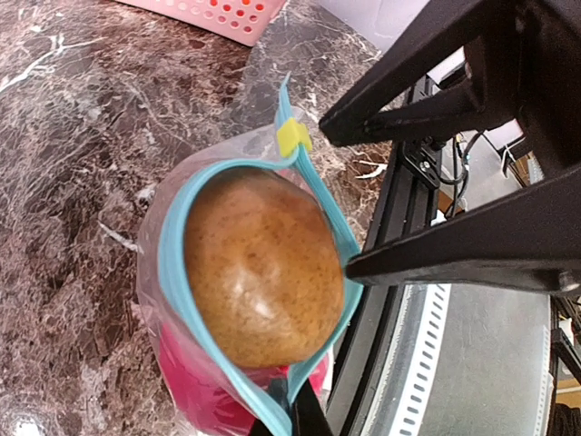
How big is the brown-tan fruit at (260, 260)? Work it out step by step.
Physical size ≈ 4.7 cm
Opposite edges: (234, 168), (290, 363)
Size in the image = √((290 - 234)² + (363 - 168)²) = 203 px
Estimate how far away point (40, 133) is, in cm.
17.1
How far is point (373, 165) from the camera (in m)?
0.318
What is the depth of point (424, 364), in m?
0.247
